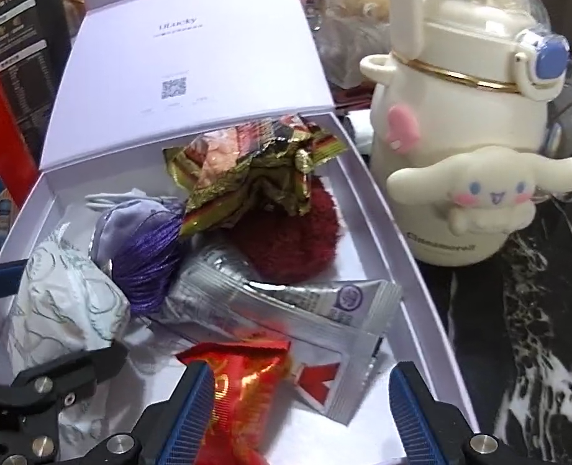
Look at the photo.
From where the picture was taken, pixel (423,437) is about 79mm away.
In this image, the depth of pixel (381,418) is roughly 156mm.
When pixel (219,80) and pixel (534,70) are compared by distance to the camera, the closer is pixel (534,70).
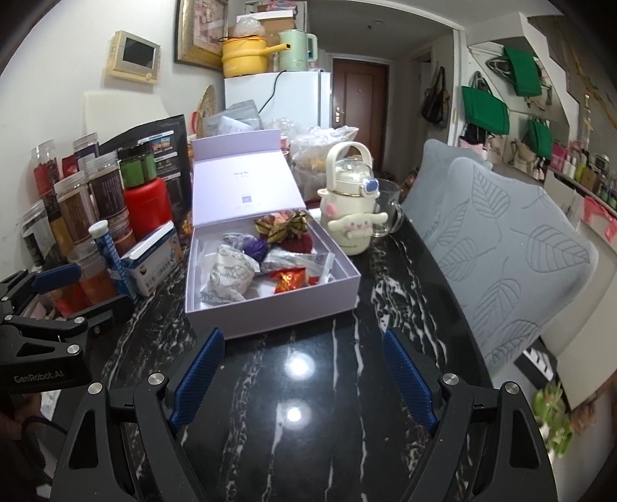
From where the picture was taken, pixel (285,433) is about 180mm away.
In this image, the depth of pixel (145,319) is roughly 287mm.
When pixel (216,215) and pixel (379,320) are compared by distance to the camera, the closer is pixel (379,320).
